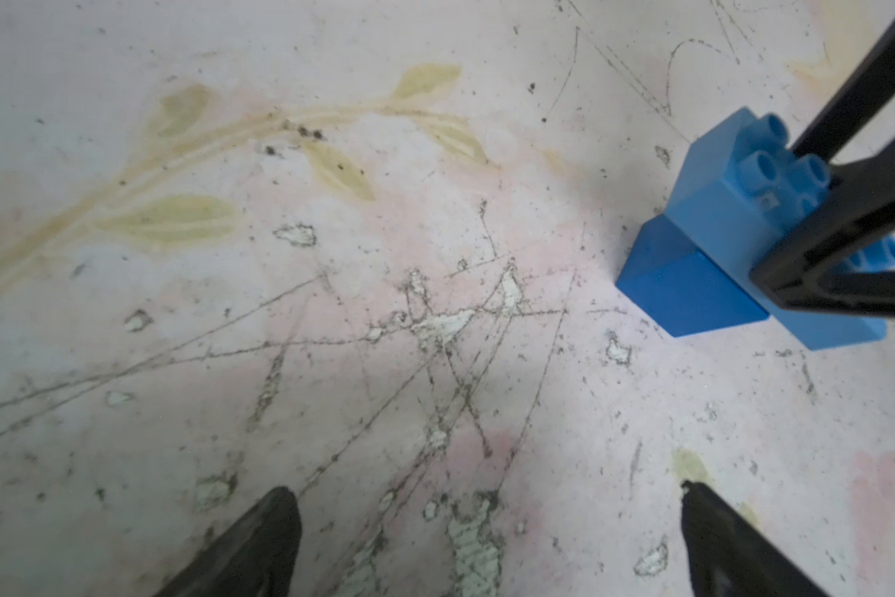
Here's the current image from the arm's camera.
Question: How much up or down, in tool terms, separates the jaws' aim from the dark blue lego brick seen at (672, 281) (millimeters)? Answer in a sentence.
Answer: In the gripper frame, the vertical correction needed to align with the dark blue lego brick seen at (672, 281) is 24 mm up.

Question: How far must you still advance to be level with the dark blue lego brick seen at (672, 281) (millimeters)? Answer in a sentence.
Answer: Only counting the approach direction, the dark blue lego brick seen at (672, 281) is forward of the fingertip plane by 60 mm.

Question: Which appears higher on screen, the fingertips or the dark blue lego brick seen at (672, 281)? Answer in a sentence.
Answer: The dark blue lego brick seen at (672, 281) is higher in the image.

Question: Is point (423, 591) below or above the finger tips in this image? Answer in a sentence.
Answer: Point (423, 591) appears below the finger tips in the image.

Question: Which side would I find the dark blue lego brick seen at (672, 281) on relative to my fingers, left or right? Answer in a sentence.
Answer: To line up with the dark blue lego brick seen at (672, 281), the gripper must shift right.

